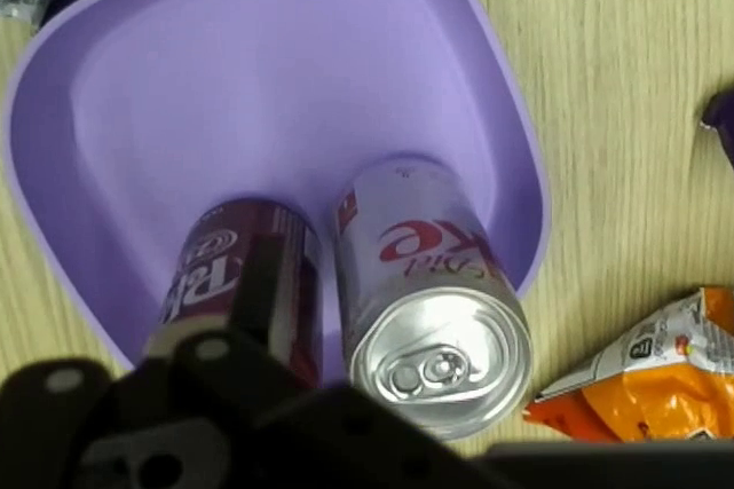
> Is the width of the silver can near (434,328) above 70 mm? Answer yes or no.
No
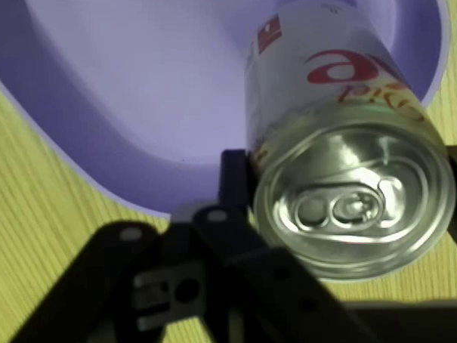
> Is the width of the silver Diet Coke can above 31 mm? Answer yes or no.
Yes
